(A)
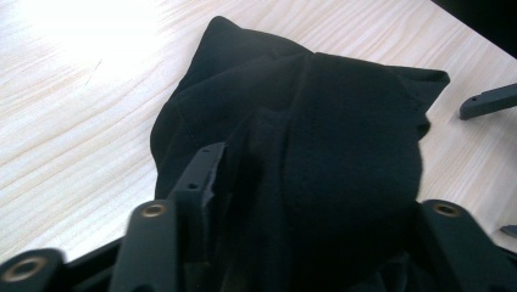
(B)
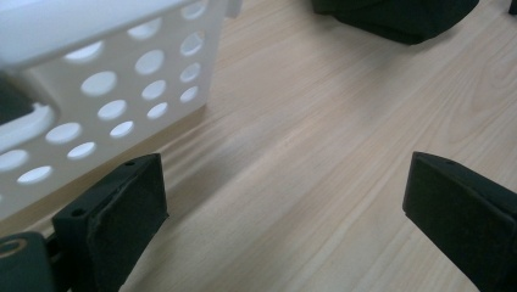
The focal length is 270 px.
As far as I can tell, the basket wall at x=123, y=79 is 3 inches from the camera.
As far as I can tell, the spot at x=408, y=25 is 7 inches from the camera.
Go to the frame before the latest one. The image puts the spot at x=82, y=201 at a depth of 6 inches.
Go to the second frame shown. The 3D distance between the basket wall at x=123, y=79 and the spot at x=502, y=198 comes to 4 inches.
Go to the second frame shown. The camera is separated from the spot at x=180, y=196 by 5 inches.
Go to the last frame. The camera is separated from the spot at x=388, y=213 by 5 inches.
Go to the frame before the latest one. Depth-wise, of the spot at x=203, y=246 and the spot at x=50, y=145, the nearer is the spot at x=203, y=246.
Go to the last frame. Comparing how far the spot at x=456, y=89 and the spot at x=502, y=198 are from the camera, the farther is the spot at x=456, y=89.
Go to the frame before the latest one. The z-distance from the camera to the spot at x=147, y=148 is 7 inches.
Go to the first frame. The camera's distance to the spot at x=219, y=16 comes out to 9 inches.
